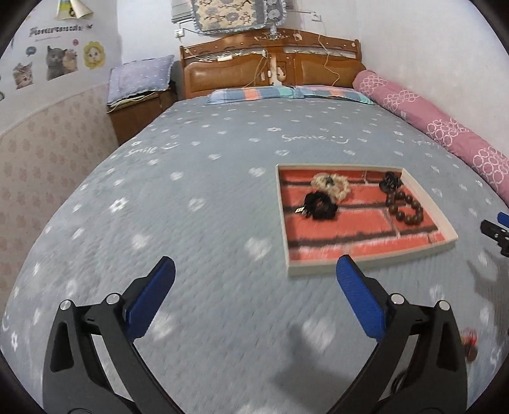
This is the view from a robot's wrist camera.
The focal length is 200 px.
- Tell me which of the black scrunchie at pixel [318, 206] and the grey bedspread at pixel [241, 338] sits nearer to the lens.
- the grey bedspread
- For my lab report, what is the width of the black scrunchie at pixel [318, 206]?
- 5.7 cm
